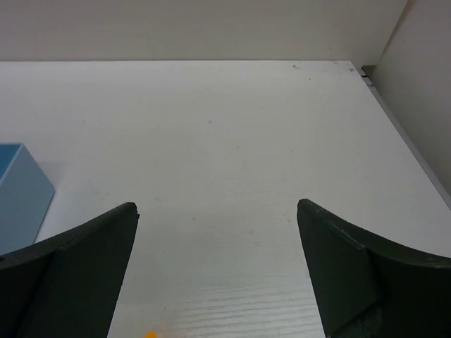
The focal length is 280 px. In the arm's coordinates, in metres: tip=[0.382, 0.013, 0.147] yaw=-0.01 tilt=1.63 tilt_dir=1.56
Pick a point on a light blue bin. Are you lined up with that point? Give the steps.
Light blue bin: pixel (27, 191)
Where the gripper would land if it went straight down: (218, 291)
Gap right in the picture ≈ -0.177 m
Gap up in the picture ≈ 0.072 m
Picture right, in the arm's axes = (cos(yaw), sin(yaw)) = (cos(-0.01), sin(-0.01)) = (1.000, -0.010)
Picture up, in the arm's axes = (-sin(yaw), cos(yaw)) = (0.010, 1.000)
Move = gap right · picture right + gap up · picture up = -0.177 · (1.000, -0.010) + 0.072 · (0.010, 1.000) = (-0.176, 0.074) m
Goal = tip + move = (0.382, 0.013) + (-0.176, 0.074) = (0.206, 0.087) m
Length of the move = √((-0.176)² + 0.074²) = 0.191 m
Lined up (within 0.02 m)? 0.191 ≥ 0.02, so no
